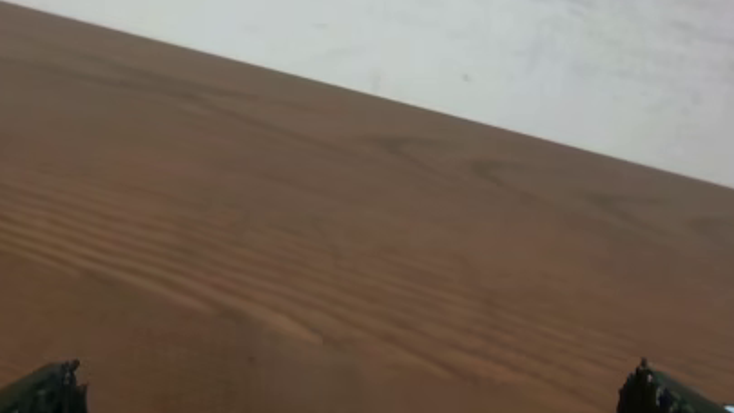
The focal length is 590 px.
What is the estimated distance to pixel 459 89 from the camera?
0.61 m

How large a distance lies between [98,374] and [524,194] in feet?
1.18

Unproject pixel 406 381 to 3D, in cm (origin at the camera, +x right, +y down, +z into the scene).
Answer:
(2.1, 9.2, 31.4)

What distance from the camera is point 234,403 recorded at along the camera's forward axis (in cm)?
28.0

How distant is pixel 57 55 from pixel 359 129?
295 mm

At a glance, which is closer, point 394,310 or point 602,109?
point 394,310

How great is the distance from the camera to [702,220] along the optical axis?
53.4 cm

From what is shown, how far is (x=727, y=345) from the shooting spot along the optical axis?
0.39 metres

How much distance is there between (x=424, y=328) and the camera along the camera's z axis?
0.35 m

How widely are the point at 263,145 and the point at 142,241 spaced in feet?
0.50

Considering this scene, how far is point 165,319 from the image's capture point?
313mm

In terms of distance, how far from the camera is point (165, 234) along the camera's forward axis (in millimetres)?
369

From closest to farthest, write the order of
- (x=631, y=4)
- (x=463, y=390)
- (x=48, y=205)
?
(x=463, y=390) → (x=48, y=205) → (x=631, y=4)

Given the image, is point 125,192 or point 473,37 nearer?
point 125,192

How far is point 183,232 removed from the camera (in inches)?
14.67

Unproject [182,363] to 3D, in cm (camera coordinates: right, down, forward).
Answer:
(-9.2, 7.8, 29.2)

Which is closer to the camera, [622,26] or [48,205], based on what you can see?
[48,205]

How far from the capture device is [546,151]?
588mm

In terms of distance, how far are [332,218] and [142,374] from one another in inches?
6.91

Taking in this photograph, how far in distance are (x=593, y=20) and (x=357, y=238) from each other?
33.1cm

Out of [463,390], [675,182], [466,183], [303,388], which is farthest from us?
[675,182]

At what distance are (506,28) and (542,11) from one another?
0.119 feet

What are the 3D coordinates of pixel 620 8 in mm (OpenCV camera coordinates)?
(236, -185, 545)
